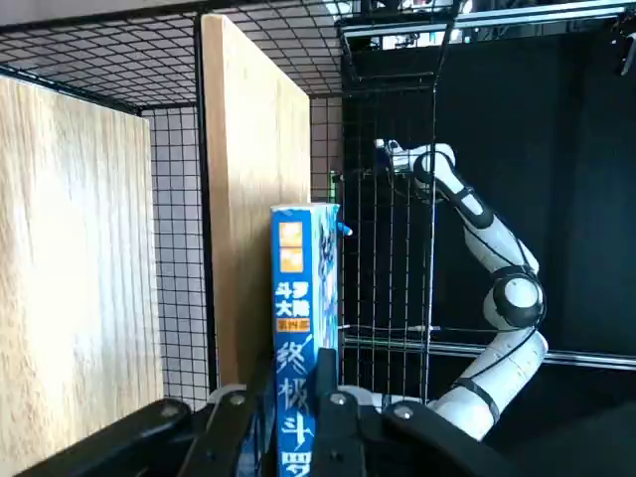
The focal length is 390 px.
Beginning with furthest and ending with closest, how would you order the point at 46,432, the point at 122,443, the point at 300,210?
the point at 46,432 > the point at 300,210 > the point at 122,443

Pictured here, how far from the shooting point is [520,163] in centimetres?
127.1

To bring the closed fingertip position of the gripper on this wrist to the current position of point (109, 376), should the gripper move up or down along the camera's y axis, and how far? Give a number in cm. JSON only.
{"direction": "down", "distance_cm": 4.9}

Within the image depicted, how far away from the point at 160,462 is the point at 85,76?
9.16 inches

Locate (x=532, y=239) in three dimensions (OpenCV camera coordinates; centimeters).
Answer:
(73.0, -1.4, 131.6)

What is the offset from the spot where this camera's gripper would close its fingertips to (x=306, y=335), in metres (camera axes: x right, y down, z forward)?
(0.004, -0.020, -0.025)

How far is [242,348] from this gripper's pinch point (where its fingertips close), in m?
0.033

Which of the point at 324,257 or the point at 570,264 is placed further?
the point at 570,264

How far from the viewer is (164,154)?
1.117 ft

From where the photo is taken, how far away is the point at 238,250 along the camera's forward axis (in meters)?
0.167

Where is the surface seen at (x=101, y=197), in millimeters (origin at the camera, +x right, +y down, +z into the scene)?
(-158, -34, 277)

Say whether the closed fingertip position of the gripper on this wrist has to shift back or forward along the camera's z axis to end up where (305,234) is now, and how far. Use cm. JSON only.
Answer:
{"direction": "back", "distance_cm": 2.9}

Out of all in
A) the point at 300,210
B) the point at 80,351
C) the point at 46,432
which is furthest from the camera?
the point at 80,351

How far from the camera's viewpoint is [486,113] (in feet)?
4.135

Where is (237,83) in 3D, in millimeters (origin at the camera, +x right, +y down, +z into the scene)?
(-35, -67, 161)

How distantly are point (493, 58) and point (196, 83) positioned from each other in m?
1.336

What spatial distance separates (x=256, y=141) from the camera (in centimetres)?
18.5

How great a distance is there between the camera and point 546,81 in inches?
47.46

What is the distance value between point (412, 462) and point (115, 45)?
0.215 metres

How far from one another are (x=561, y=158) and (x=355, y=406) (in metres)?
1.414

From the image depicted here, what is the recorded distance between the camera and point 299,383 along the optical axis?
5.24 inches

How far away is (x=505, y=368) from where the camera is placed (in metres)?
0.913

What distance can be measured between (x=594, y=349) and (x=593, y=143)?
0.719 m

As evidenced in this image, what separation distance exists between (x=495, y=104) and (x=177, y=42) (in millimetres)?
1298

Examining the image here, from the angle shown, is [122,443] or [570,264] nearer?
[122,443]

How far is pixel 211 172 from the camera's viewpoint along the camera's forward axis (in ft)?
0.514

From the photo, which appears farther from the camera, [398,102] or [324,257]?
[398,102]
